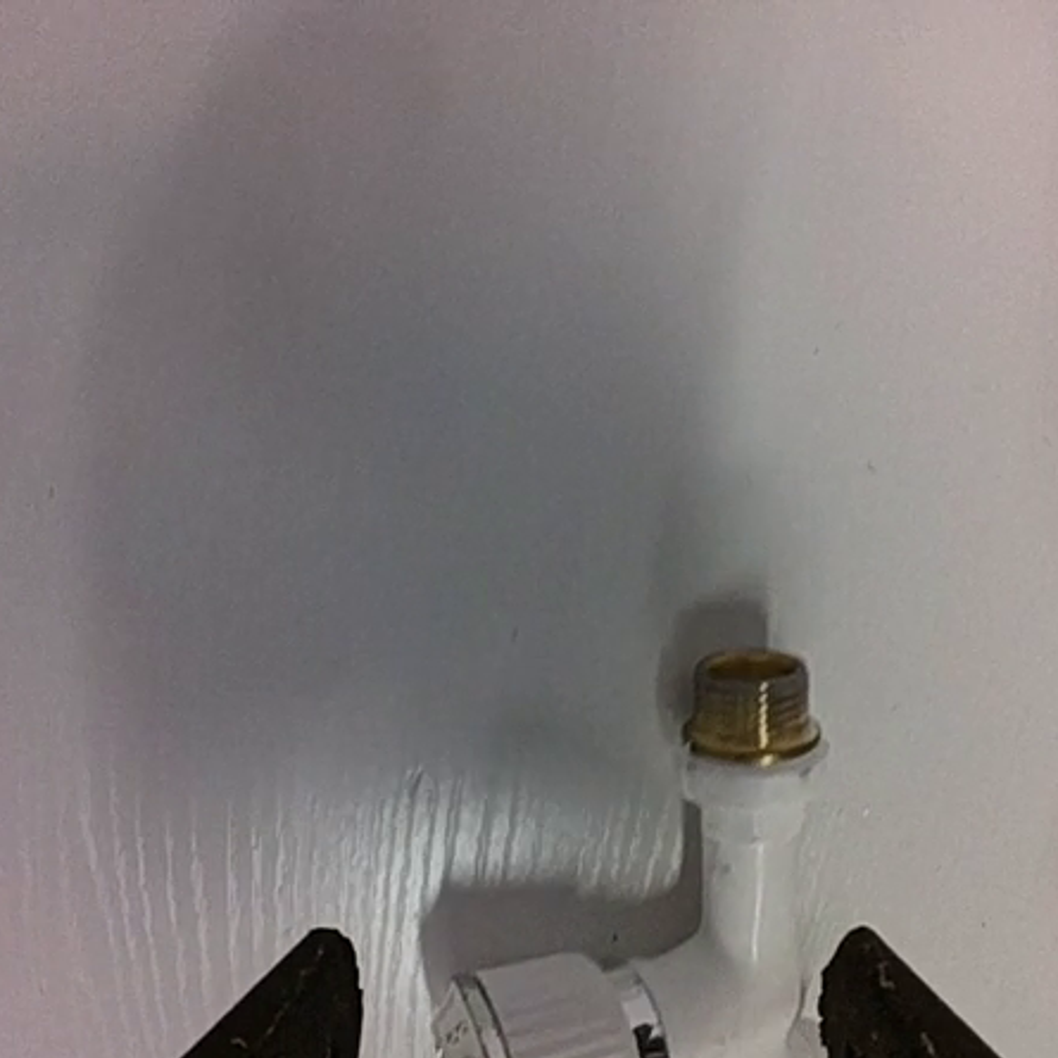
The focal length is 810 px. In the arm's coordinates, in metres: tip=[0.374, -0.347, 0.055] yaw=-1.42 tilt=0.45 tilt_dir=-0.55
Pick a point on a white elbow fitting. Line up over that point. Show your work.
White elbow fitting: pixel (555, 1047)
Spot straight below the gripper: (516, 807)
Gap right in the image ~ -0.001 m
Gap up in the image ~ -0.033 m
Image right, in the arm's axes = (cos(yaw), sin(yaw)) = (cos(-1.42), sin(-1.42)) = (0.150, -0.989)
Image up, in the arm's axes = (-sin(yaw), cos(yaw)) = (0.989, 0.150)
Move = gap right * image right + gap up * image up = -0.001 * (0.150, -0.989) + (-0.033) * (0.989, 0.150) = (-0.033, -0.004) m
Target = tip + move = (0.374, -0.347) + (-0.033, -0.004) = (0.341, -0.351) m
Distance to move = sqrt((-0.033)**2 + (-0.004)**2) = 0.033 m
Already lined up (within 0.02 m)? 0.033 >= 0.02, so no
